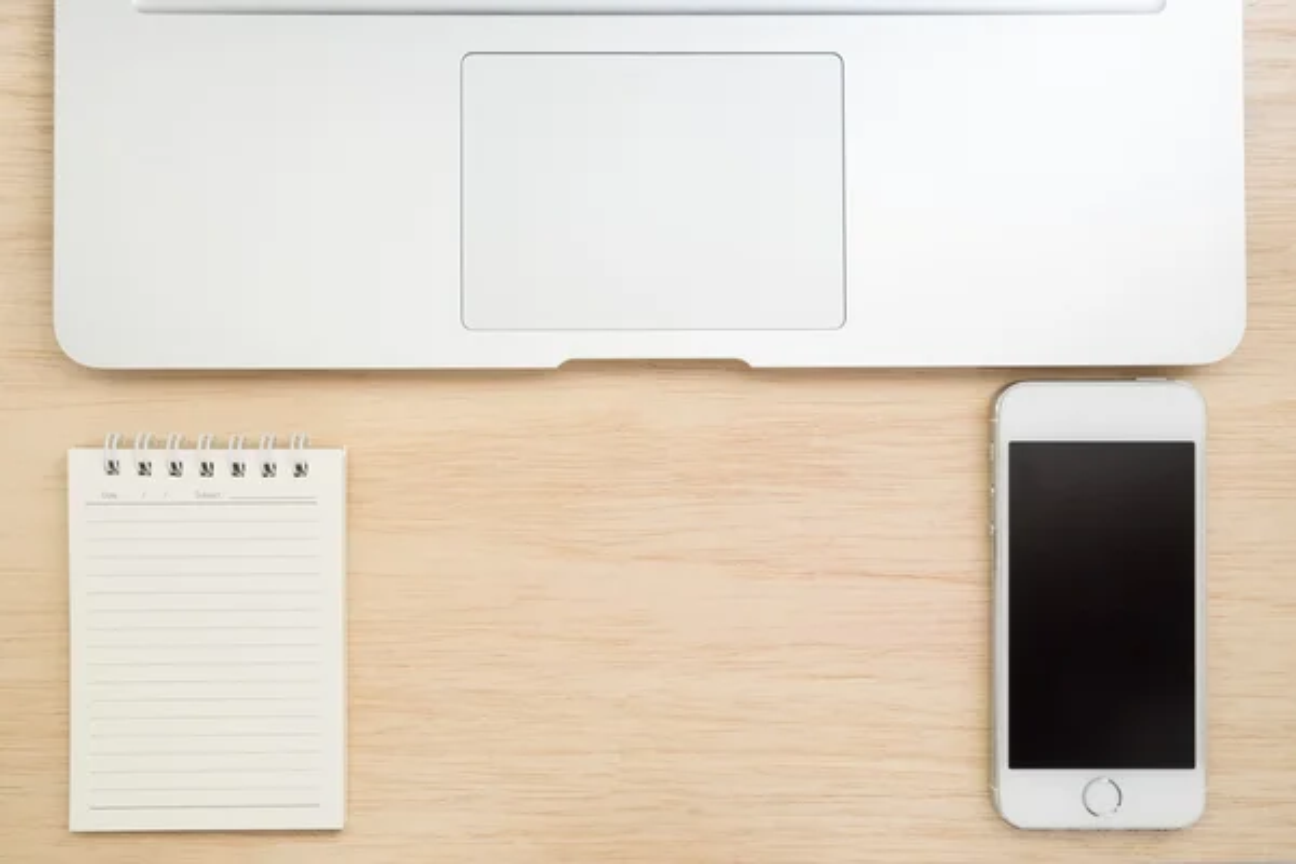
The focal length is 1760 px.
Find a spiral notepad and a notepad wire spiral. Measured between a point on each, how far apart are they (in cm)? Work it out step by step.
Spiral notepad: at (206, 636), depth: about 49.1 cm
Notepad wire spiral: at (206, 456), depth: about 49.2 cm
Offset across the image: about 5.0 cm
Depth offset = 49.2 - 49.1 = 0.1 cm
Straight-line distance = sqrt(offset across the image^2 + depth offset^2) = sqrt(5.0^2 + 0.1^2) = 5.0 cm
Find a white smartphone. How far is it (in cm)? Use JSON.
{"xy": [1100, 605], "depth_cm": 48.8}
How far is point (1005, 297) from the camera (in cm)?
48.6
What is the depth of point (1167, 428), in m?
0.492
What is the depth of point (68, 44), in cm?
48.3
